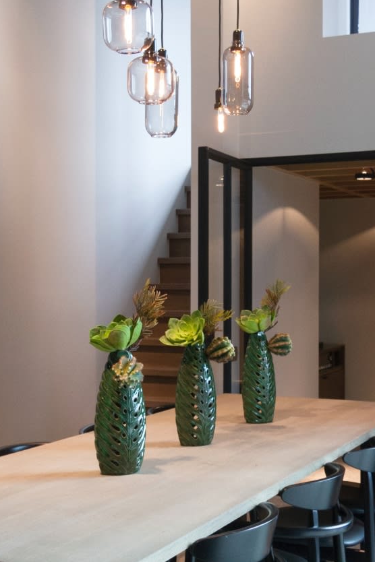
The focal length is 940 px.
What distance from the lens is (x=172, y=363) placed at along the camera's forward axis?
6.92 m

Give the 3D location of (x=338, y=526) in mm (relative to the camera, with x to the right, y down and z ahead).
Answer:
(442, 723, 2754)

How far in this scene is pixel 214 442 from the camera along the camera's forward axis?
3399mm

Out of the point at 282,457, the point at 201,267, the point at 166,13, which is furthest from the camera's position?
the point at 166,13

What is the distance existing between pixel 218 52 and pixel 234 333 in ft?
5.69

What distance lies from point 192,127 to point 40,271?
52.6 inches

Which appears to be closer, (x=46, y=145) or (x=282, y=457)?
(x=282, y=457)

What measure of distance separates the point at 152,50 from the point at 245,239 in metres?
2.72

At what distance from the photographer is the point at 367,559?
10.8 ft

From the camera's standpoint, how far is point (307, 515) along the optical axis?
353 cm

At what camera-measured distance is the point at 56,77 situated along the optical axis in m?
6.28

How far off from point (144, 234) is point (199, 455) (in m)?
4.61

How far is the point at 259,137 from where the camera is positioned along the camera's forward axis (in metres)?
5.96

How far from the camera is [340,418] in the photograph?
398 cm

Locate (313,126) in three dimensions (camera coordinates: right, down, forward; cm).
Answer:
(76, -94, 580)

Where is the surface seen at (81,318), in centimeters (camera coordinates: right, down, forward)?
(-75, 27, 659)

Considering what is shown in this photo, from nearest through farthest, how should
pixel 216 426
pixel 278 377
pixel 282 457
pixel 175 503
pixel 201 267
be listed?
pixel 175 503 → pixel 282 457 → pixel 216 426 → pixel 201 267 → pixel 278 377

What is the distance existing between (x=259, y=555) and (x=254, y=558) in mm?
14

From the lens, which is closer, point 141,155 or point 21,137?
point 21,137

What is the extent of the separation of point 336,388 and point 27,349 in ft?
16.1

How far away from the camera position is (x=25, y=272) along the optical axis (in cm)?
591

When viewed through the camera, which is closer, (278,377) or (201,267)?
(201,267)

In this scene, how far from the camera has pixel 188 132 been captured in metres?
8.22
